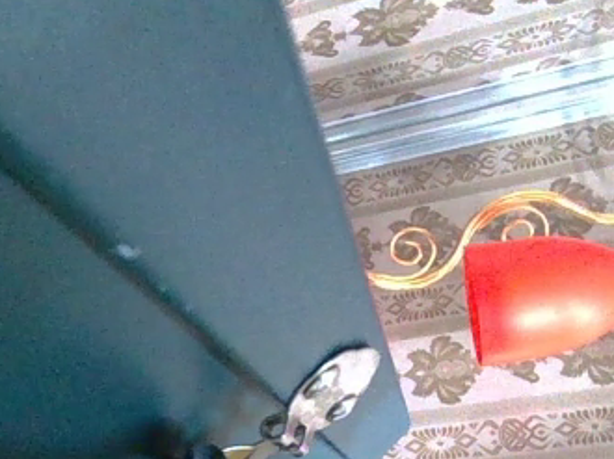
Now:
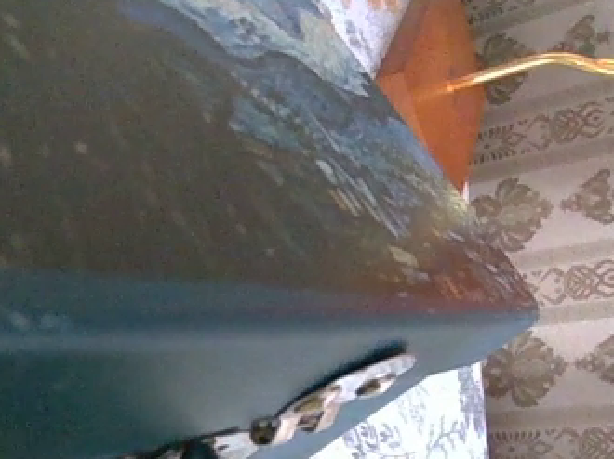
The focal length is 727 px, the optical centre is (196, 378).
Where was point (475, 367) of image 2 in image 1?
out of view
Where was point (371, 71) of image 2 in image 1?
hidden
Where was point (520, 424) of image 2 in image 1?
out of view
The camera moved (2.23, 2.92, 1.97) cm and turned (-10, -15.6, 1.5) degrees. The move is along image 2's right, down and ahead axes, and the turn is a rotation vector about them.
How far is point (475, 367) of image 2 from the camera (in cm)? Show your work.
Same point in image 1: out of view, so can't triangulate
Depth by eye ≈ 58.7 cm
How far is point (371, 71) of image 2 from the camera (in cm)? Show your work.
Same point in image 1: hidden, so can't triangulate
Depth by eye ≈ 44.8 cm
